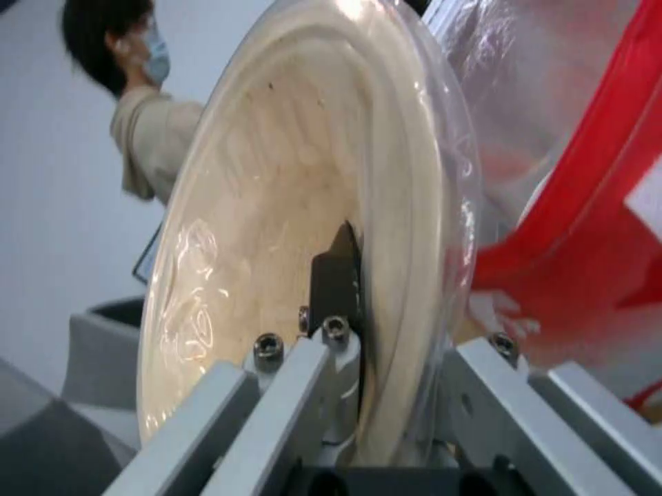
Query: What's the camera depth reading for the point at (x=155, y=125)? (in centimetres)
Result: 86.2
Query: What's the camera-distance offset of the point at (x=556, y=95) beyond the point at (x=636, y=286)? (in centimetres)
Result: 22.8
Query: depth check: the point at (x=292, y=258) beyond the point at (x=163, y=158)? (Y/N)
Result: N
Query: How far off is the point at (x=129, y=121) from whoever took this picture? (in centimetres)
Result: 89.8
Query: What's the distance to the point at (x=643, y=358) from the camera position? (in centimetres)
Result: 21.6
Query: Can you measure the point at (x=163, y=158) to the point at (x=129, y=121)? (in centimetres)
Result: 14.5
